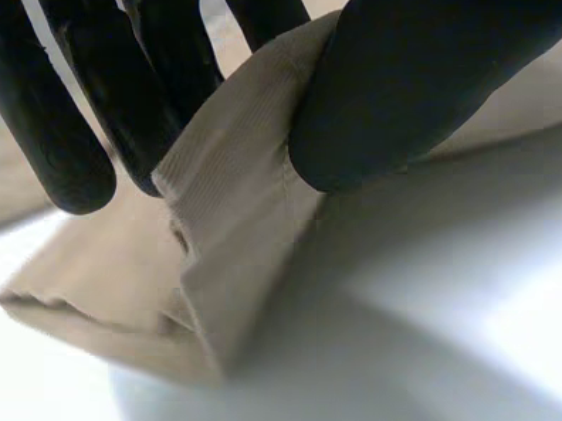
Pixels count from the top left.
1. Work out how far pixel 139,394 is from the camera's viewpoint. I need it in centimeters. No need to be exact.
It's roughly 19 cm from the lens.
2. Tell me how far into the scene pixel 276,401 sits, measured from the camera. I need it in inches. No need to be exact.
I'd say 6 in.
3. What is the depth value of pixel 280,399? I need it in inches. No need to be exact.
Around 6 in.
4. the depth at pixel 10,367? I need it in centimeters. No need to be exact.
I'd estimate 24 cm.
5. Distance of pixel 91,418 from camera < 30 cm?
yes
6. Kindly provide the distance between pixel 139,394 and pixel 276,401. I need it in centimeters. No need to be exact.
~5 cm
